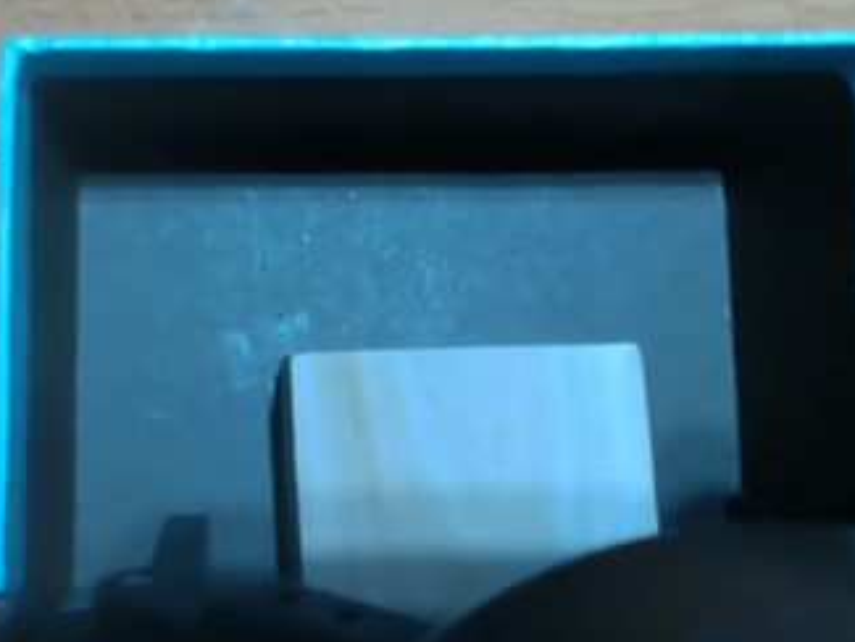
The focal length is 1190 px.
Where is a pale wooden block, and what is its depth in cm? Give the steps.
Location: (474, 448)
Endpoints: (296, 488), (651, 474)
Apparent size = √((651 − 296)² + (488 − 474)²) = 355 px
Physical size ≈ 5.7 cm
Distance from the camera = focal length × physical size / apparent size = 1190 × 5.7 / 355 = 19.1 cm
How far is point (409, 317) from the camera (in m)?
0.256
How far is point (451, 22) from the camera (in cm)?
27.1
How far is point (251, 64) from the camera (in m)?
0.196
